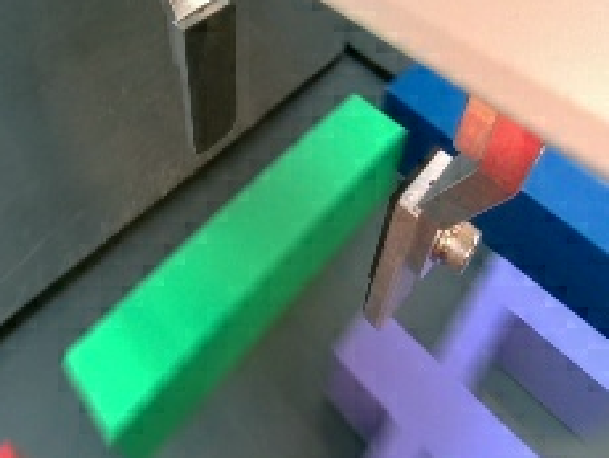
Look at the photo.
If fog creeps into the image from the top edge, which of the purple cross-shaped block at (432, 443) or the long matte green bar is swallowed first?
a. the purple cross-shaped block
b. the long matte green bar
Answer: b. the long matte green bar
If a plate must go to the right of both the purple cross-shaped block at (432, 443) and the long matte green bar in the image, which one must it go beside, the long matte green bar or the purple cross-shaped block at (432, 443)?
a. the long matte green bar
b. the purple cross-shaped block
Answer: b. the purple cross-shaped block
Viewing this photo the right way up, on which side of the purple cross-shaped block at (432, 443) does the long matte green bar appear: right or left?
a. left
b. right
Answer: a. left
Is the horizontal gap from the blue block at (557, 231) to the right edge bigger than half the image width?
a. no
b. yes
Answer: a. no
